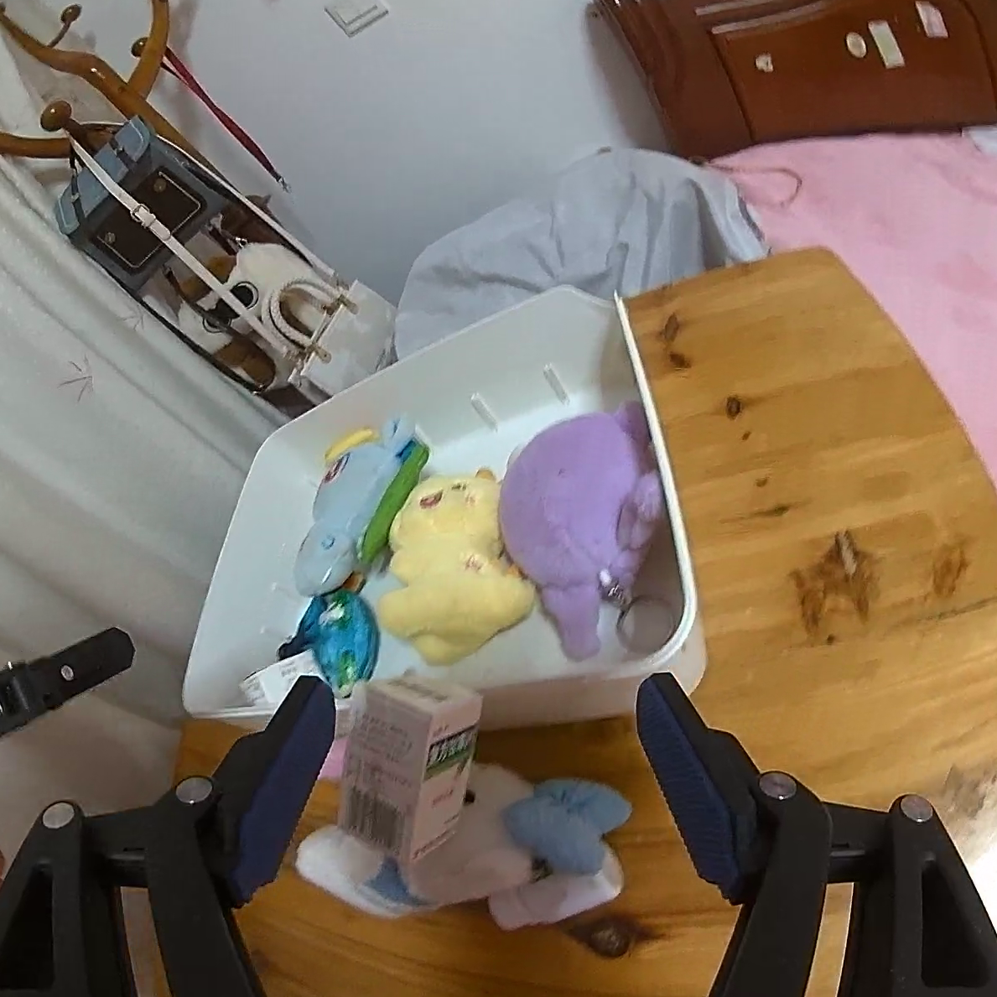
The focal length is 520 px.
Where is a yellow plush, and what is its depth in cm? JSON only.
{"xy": [463, 591], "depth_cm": 26.0}
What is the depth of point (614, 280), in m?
0.556
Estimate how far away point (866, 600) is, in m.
0.195
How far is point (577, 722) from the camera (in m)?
0.245
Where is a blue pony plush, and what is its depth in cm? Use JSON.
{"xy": [528, 849], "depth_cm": 17.1}
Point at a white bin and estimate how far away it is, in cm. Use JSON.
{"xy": [556, 356], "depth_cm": 33.1}
